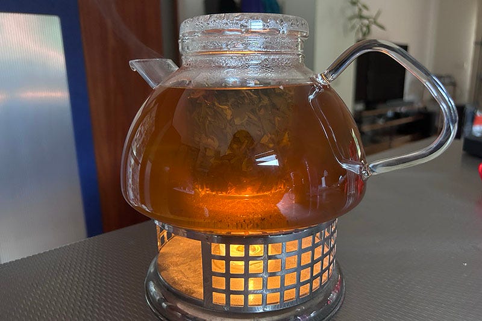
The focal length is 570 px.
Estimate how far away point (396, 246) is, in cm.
47.6
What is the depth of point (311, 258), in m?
0.366
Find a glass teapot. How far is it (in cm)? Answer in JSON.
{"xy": [253, 131], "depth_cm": 34.0}
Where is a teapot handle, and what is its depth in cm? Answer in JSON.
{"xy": [424, 79], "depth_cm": 35.6}
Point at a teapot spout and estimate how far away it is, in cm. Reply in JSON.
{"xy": [153, 69], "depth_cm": 42.1}
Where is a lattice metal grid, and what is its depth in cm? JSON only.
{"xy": [262, 268], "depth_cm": 35.6}
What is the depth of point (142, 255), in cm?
46.3
